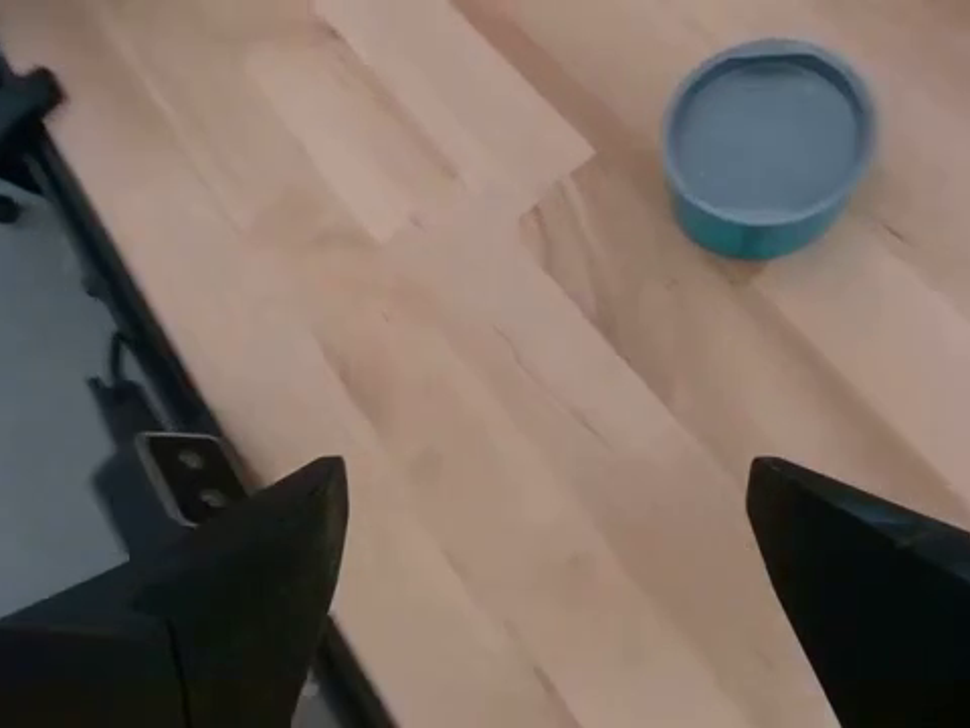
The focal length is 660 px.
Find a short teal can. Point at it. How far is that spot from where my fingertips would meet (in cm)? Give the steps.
Where the fingertips would meet: pixel (560, 481), depth ≈ 10.9 cm
Short teal can: pixel (768, 128), depth ≈ 21.4 cm
Forward = object depth − fingertip depth = 21.4 − 10.9 = 10.5 cm
Right of the fingertips ≈ 7.9 cm
Down from the fingertips ≈ -9.8 cm
Total distance = √(forward² + right² + down²) = √(10.5² + 7.9² + (-9.8)²) = 16.4 cm
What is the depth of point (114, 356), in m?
0.29
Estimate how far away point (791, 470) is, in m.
0.10
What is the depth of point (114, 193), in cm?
32.7
